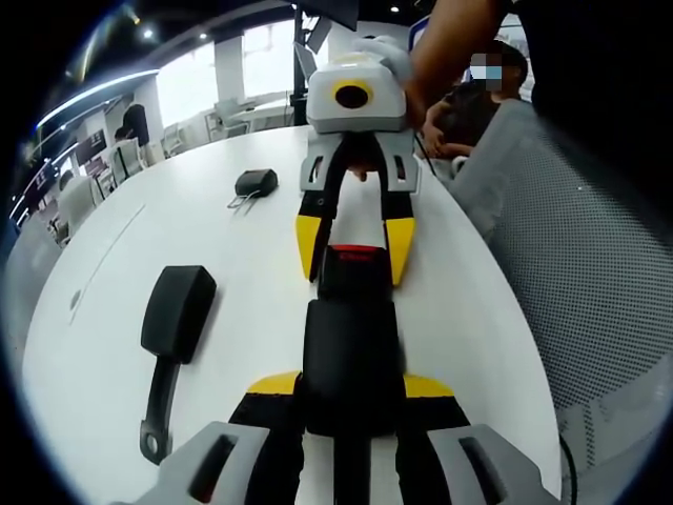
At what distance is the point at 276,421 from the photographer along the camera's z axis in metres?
0.062

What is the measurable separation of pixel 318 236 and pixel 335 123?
9.9 cm

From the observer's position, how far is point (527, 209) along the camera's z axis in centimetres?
17.0

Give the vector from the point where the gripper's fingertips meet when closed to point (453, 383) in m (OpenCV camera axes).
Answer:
(0.064, 0.014, 0.001)

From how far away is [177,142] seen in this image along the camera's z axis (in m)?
2.927

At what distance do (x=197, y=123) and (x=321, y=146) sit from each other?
5.142 m

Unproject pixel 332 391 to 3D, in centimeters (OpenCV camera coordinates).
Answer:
(-0.7, 5.6, 9.2)

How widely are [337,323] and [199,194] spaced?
13.44 inches

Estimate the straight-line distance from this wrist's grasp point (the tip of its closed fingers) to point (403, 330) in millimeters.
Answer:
48

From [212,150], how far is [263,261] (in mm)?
559

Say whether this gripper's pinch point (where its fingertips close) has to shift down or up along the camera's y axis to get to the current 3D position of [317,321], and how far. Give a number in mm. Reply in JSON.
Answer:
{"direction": "up", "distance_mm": 32}

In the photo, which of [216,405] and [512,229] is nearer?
[216,405]

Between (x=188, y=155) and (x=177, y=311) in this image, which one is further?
(x=188, y=155)

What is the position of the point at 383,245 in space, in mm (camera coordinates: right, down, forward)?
(33, -22, 201)

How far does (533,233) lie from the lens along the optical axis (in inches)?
6.41

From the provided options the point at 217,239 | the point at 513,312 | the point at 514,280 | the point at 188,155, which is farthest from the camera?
the point at 188,155

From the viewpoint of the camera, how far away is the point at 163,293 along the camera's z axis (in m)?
0.127

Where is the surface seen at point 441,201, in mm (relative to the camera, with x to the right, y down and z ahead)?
(122, -89, 262)

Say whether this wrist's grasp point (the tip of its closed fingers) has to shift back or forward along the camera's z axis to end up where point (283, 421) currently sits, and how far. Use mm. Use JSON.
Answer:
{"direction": "back", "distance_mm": 53}

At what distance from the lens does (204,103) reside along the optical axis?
2.823 m

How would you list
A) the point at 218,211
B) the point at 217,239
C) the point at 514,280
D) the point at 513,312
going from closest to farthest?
the point at 513,312, the point at 514,280, the point at 217,239, the point at 218,211

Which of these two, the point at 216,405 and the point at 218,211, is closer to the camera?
the point at 216,405

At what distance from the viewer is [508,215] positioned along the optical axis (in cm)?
19.9

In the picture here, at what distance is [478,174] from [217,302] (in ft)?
1.120

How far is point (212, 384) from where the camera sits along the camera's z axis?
114 mm

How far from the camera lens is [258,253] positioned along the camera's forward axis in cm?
19.6

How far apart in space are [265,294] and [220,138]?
16.227 feet
